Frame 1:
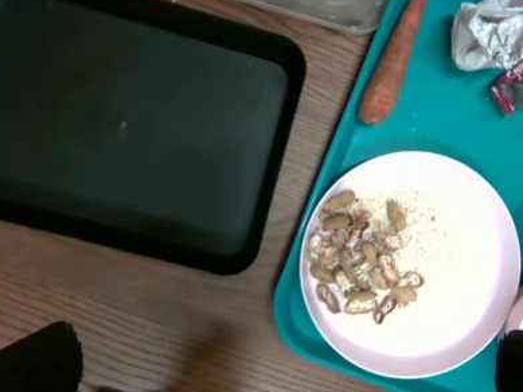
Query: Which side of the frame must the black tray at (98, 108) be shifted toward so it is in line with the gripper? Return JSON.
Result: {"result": "right"}
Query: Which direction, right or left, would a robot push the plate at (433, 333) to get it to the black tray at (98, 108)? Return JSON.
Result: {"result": "left"}
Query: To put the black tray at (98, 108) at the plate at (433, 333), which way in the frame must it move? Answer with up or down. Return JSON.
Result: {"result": "down"}
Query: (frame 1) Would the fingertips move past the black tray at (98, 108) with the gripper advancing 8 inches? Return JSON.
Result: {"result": false}
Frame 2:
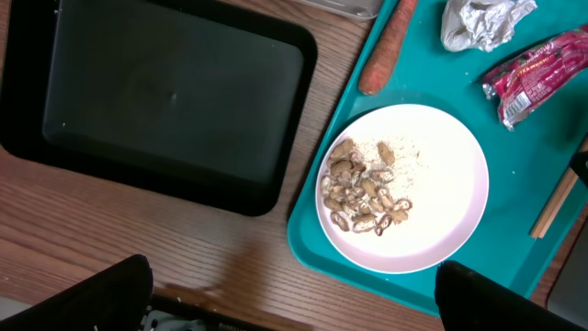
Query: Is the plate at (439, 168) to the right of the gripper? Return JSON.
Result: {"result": true}
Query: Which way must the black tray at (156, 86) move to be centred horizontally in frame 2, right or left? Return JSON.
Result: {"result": "right"}
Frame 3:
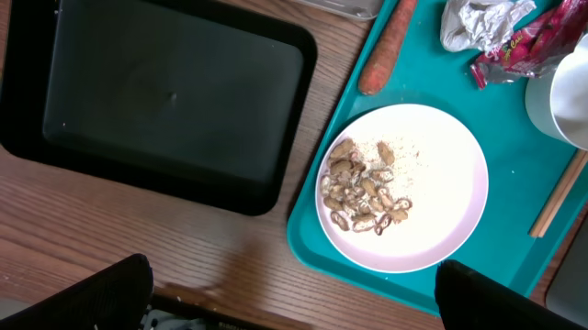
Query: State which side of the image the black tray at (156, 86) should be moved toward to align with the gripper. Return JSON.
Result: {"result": "right"}
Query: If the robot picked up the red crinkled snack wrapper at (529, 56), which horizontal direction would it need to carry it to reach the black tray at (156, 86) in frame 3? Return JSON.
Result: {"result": "left"}
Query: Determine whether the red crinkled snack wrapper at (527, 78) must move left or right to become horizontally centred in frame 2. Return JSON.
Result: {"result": "left"}
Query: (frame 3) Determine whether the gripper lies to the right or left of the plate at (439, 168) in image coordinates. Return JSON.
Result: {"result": "left"}
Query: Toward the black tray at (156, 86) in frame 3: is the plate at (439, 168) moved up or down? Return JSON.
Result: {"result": "up"}
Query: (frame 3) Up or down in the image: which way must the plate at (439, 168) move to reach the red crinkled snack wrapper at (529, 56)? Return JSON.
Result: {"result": "up"}
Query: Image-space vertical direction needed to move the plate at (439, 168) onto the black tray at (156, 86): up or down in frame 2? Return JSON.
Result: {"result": "up"}
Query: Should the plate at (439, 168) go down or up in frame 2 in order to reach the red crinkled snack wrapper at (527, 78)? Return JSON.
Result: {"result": "up"}
